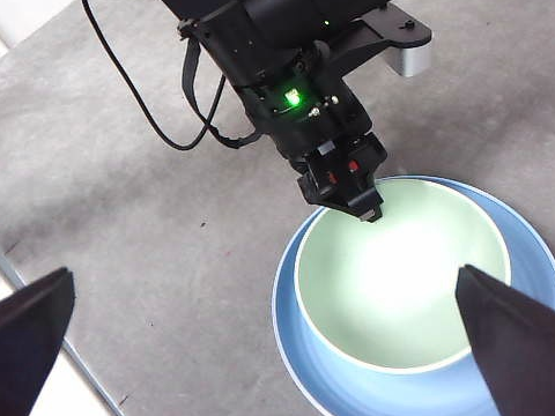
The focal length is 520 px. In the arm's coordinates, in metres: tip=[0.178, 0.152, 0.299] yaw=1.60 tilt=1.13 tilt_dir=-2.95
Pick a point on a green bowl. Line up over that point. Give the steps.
Green bowl: at (375, 283)
Where the gripper would land: below the image
Error right in the image ≈ 0.003 m
Error up in the image ≈ 0.125 m
Image right, in the arm's axes = (cos(yaw), sin(yaw)) = (cos(1.60), sin(1.60)) = (-0.029, 1.000)
Image up, in the arm's axes = (-sin(yaw), cos(yaw)) = (-1.000, -0.029)
Move = error right * image right + error up * image up = 0.003 * (-0.029, 1.000) + 0.125 * (-1.000, -0.029) = (-0.125, -0.001) m
New position = tip + move = (0.178, 0.152) + (-0.125, -0.001) = (0.053, 0.151) m
Length of the move = sqrt((-0.125)^2 + (-0.001)^2) = 0.125 m
Lined up before the move (within 0.02 m)? 0.125 >= 0.02, so no
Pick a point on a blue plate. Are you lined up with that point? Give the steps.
Blue plate: at (446, 401)
Where the gripper would land: below the image
Error right in the image ≈ 0.034 m
Error up in the image ≈ 0.049 m
Image right, in the arm's axes = (cos(yaw), sin(yaw)) = (cos(1.60), sin(1.60)) = (-0.029, 1.000)
Image up, in the arm's axes = (-sin(yaw), cos(yaw)) = (-1.000, -0.029)
Move = error right * image right + error up * image up = 0.034 * (-0.029, 1.000) + 0.049 * (-1.000, -0.029) = (-0.050, 0.033) m
New position = tip + move = (0.178, 0.152) + (-0.050, 0.033) = (0.128, 0.185) m
Length of the move = sqrt((-0.050)^2 + 0.033^2) = 0.060 m
Lined up (within 0.02 m)? 0.060 >= 0.02, so no
